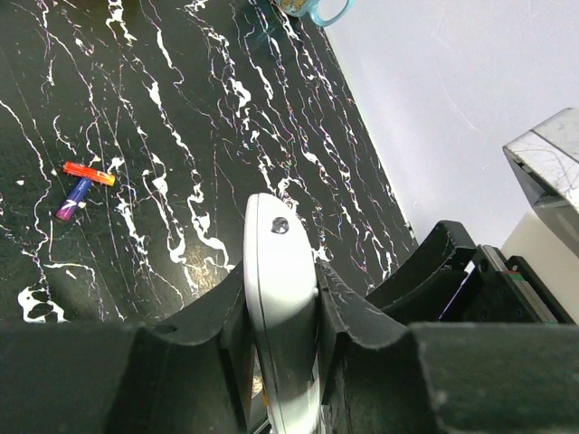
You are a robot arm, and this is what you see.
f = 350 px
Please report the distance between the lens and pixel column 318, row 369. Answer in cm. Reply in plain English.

The camera is separated from pixel column 318, row 369 by 11.8 centimetres.

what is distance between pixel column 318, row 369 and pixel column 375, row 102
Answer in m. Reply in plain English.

Measured point to point, pixel column 318, row 369 and pixel column 375, row 102 are 0.649 metres apart.

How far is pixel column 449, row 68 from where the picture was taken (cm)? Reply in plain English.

The range from the camera to pixel column 449, row 68 is 59.4 centimetres.

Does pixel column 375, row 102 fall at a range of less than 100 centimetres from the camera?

yep

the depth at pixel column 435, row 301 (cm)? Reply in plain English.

The distance between the lens and pixel column 435, row 301 is 16.2 centimetres.

